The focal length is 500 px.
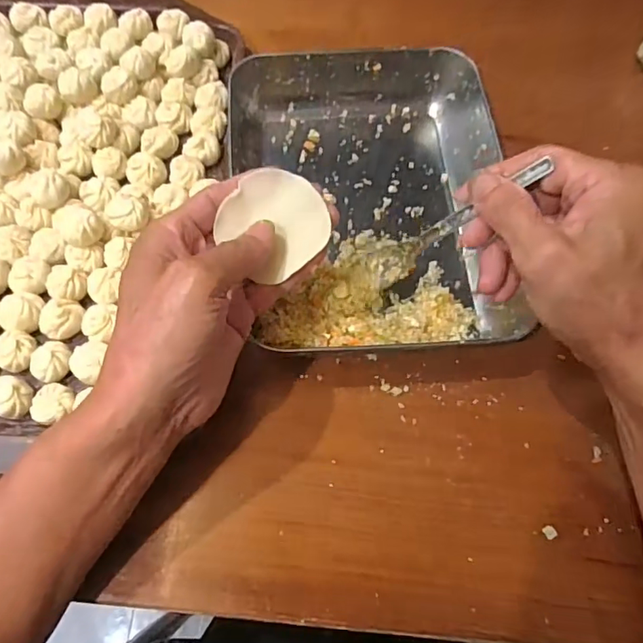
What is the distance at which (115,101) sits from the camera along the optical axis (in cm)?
41.6

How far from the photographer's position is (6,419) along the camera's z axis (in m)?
0.314

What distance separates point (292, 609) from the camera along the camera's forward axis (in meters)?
0.291

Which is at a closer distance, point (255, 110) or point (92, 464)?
point (92, 464)

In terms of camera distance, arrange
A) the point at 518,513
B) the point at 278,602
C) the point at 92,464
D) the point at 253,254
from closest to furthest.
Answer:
1. the point at 92,464
2. the point at 253,254
3. the point at 278,602
4. the point at 518,513

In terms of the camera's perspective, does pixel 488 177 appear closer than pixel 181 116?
Yes

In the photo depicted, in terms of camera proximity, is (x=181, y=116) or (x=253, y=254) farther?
(x=181, y=116)

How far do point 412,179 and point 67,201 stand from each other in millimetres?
269

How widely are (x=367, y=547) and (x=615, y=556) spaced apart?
15.6 centimetres

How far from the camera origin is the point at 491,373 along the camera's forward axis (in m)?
0.365

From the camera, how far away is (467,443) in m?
0.345

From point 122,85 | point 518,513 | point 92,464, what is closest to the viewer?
point 92,464

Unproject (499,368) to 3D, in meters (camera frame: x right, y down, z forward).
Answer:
(0.125, 0.035, 0.366)

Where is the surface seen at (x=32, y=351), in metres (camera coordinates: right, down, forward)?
(-0.194, 0.021, 0.321)

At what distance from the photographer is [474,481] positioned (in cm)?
33.6

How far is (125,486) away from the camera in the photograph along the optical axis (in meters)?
0.239

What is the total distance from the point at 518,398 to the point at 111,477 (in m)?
0.270

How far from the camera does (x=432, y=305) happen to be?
0.374 m

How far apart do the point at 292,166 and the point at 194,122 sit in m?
0.087

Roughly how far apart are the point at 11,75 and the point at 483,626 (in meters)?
0.532

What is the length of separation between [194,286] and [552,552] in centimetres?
27.6

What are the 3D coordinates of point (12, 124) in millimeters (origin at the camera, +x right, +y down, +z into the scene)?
(-237, -149, 381)

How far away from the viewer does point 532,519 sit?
32.7cm
